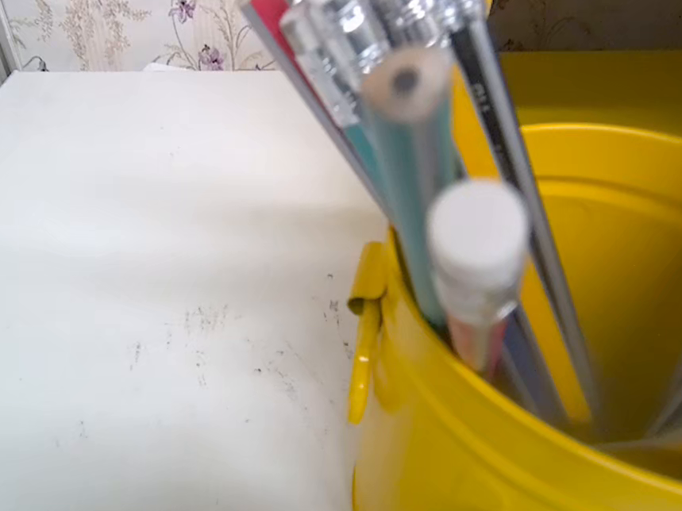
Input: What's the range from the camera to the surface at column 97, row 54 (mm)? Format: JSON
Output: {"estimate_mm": 429}
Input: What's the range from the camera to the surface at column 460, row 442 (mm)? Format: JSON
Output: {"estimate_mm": 104}
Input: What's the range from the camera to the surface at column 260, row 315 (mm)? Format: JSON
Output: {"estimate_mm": 247}
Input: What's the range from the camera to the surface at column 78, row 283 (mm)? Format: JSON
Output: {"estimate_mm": 252}
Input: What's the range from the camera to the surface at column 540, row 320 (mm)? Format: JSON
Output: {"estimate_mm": 121}
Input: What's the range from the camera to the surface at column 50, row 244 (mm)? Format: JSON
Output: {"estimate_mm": 270}
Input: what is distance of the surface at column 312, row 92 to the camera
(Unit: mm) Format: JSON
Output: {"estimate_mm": 88}
